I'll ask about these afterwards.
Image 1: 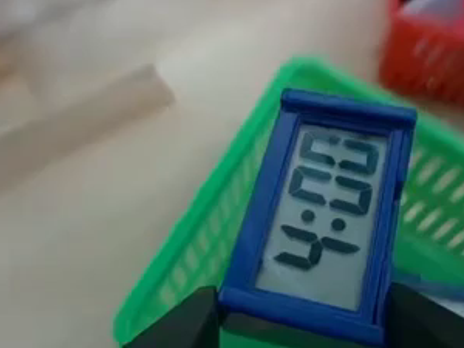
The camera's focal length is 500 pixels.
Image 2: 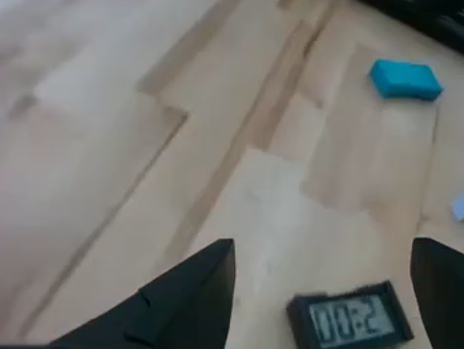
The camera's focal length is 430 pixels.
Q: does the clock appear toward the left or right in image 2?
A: right
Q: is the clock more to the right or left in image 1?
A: right
